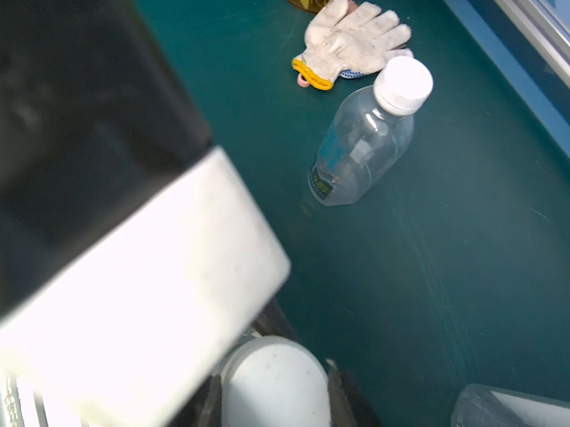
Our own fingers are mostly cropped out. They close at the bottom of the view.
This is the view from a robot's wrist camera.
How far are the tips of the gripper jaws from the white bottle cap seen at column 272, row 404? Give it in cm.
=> 0.4
